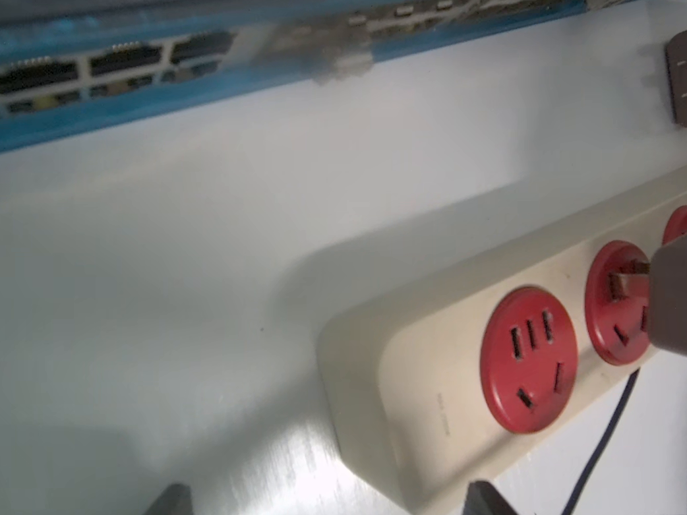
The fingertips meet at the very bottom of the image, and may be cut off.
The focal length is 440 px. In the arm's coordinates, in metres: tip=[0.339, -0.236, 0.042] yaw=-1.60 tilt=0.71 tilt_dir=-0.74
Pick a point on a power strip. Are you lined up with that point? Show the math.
Power strip: pixel (409, 367)
Spot straight below the gripper: (280, 456)
Error right in the image ≈ 0.019 m
Error up in the image ≈ 0.025 m
Image right, in the arm's axes = (cos(yaw), sin(yaw)) = (cos(-1.60), sin(-1.60)) = (-0.029, -1.000)
Image up, in the arm's axes = (-sin(yaw), cos(yaw)) = (1.000, -0.029)
Move = error right × image right + error up × image up = 0.019 × (-0.029, -1.000) + 0.025 × (1.000, -0.029) = (0.024, -0.020) m
Goal = tip + move = (0.339, -0.236) + (0.024, -0.020) = (0.363, -0.256) m
Distance to move = √(0.024² + (-0.020)²) = 0.031 m
Lined up (within 0.02 m)? 0.031 ≥ 0.02, so no
